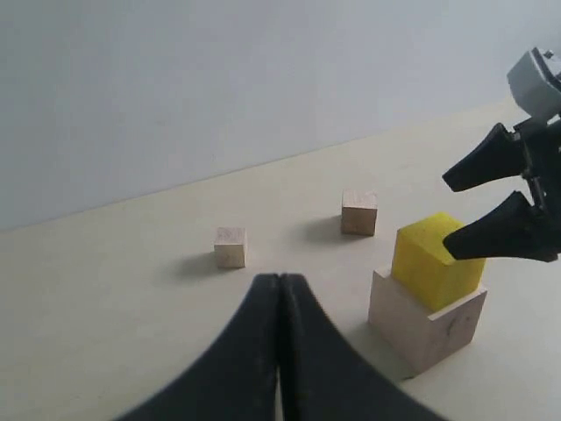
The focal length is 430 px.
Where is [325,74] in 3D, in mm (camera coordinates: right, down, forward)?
(85, -214, 790)

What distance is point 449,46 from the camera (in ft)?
2.934

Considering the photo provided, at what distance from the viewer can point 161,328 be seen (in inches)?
19.78

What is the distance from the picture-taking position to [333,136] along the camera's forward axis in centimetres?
87.1

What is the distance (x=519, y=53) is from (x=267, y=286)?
1104 mm

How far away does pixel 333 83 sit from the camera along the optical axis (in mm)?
809

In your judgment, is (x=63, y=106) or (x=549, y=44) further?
(x=549, y=44)

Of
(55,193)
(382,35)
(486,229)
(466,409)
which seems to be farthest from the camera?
(382,35)

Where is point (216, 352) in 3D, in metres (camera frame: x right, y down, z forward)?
(-0.011, 0.029, 0.078)

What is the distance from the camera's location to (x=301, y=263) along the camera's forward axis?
1.931ft

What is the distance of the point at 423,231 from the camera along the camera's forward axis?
417 millimetres

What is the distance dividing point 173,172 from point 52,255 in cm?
22.7

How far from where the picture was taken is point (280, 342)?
0.325 ft

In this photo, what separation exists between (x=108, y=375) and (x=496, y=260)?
495 millimetres

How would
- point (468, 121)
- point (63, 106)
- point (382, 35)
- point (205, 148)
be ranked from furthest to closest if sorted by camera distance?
1. point (468, 121)
2. point (382, 35)
3. point (205, 148)
4. point (63, 106)

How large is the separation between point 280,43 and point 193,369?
0.706 meters

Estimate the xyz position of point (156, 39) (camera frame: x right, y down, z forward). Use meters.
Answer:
(-0.178, -0.221, 0.632)

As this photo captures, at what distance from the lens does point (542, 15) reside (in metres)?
0.973

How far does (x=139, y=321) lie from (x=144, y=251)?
13.0 cm

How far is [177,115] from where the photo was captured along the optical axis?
70.3 centimetres

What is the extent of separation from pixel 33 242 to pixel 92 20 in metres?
0.330

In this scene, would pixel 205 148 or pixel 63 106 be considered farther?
pixel 205 148

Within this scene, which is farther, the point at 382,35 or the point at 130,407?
the point at 382,35
